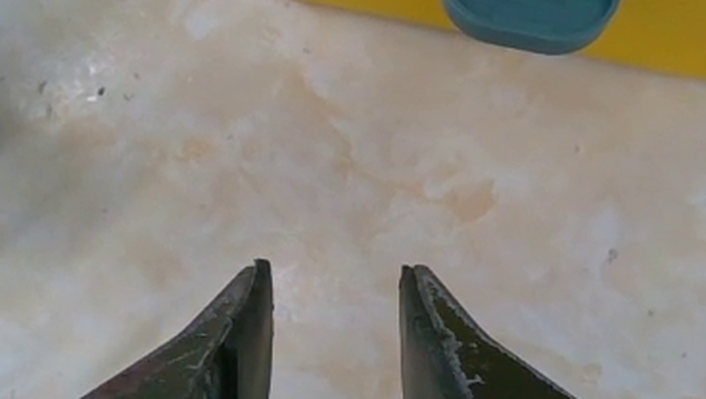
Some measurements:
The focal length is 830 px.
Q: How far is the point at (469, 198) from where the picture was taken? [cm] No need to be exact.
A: Looks like 33 cm.
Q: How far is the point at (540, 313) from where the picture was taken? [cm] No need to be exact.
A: Looks like 32 cm.
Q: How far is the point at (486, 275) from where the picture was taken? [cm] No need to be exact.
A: Looks like 32 cm.
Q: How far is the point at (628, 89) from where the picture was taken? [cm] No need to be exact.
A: Looks like 33 cm.
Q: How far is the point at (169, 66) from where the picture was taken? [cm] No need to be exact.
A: Looks like 34 cm.
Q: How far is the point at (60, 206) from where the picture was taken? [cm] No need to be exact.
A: Looks like 34 cm.
